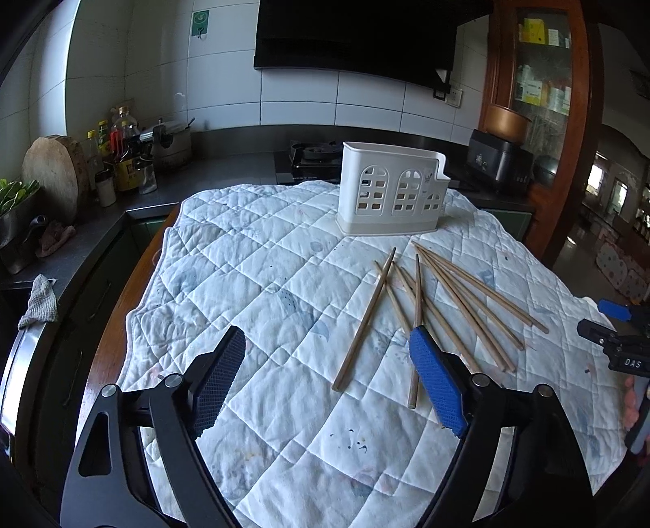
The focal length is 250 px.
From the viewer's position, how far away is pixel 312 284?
30.7 centimetres

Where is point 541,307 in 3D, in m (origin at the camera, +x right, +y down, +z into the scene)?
(0.347, 0.073, 0.292)

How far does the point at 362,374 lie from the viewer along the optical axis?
0.21 meters

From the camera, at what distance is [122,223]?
1.625 ft

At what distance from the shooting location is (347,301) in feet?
0.95

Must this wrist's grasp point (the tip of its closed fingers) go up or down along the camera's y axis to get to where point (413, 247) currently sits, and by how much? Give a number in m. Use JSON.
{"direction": "up", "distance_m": 0.061}

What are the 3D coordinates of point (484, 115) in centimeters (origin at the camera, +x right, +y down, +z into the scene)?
(88.4, -83.5, 102.8)

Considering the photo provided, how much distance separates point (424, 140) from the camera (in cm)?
109.8

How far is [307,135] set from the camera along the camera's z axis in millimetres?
990

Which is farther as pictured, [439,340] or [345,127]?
[345,127]

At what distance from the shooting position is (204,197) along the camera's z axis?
1.678 feet

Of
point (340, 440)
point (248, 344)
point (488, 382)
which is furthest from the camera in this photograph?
point (248, 344)

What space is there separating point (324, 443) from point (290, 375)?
0.07 m

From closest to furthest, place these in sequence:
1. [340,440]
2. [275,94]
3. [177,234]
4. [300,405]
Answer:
[340,440]
[300,405]
[177,234]
[275,94]

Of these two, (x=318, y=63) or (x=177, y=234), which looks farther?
(x=318, y=63)

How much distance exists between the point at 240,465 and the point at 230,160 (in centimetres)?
97.1

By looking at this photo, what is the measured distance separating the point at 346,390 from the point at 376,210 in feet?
0.92

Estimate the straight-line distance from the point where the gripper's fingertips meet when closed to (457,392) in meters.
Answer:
0.08

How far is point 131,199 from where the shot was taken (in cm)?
56.9

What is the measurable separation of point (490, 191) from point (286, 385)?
105.4cm

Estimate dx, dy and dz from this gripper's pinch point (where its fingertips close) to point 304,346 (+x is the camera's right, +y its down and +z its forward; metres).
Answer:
(-0.022, 0.047, 0.104)

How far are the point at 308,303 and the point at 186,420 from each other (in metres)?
0.23

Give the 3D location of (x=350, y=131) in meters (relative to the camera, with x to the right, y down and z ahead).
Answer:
(0.102, -0.591, 1.016)

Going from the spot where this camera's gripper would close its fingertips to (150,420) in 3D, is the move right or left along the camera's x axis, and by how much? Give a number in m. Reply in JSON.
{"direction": "left", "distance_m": 0.056}

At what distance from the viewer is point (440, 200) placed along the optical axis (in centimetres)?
41.4

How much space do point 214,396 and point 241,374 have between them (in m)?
0.15

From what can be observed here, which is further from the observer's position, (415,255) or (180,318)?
(415,255)
